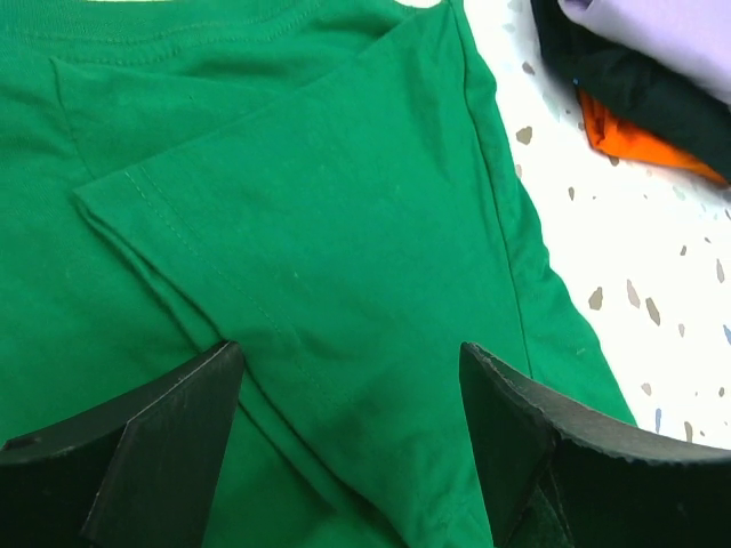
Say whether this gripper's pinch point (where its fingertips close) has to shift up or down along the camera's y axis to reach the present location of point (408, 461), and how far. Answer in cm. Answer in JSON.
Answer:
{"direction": "down", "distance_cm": 4.6}

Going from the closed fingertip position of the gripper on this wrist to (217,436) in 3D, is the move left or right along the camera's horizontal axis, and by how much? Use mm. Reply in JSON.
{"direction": "left", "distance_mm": 35}

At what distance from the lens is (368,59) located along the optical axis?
0.664ft

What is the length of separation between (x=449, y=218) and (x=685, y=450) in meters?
0.15

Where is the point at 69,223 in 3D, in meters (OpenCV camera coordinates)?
(-0.091, -0.016, 0.131)

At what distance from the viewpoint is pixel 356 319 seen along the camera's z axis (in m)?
0.17

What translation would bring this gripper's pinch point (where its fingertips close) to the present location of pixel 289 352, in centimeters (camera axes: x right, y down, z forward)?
(-2.1, 0.2, 0.7)

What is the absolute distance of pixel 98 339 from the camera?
0.13 meters

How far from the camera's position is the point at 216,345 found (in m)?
0.14

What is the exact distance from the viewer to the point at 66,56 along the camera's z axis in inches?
5.53

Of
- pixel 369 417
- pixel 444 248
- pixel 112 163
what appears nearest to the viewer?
pixel 112 163

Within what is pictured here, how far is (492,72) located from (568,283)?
0.13 m

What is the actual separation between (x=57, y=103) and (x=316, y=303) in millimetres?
103

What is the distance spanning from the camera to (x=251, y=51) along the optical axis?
17.2 centimetres

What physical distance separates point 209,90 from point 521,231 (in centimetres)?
16.1

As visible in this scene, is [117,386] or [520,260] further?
[520,260]

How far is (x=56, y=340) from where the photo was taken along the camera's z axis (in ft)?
0.41

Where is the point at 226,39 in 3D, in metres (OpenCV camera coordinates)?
(-0.056, -0.092, 0.170)

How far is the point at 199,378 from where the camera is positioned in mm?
111

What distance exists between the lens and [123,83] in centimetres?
14.6

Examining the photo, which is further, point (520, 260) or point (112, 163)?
point (520, 260)

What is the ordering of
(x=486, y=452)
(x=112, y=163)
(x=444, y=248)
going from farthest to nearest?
(x=444, y=248), (x=112, y=163), (x=486, y=452)

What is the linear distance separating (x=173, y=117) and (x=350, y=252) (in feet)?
0.26

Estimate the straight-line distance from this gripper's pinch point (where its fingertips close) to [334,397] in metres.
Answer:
0.02

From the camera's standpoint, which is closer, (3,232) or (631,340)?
(3,232)

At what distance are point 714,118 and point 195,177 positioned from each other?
0.32m

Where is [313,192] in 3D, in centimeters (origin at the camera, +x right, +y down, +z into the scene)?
(-2.3, -3.3, 17.3)
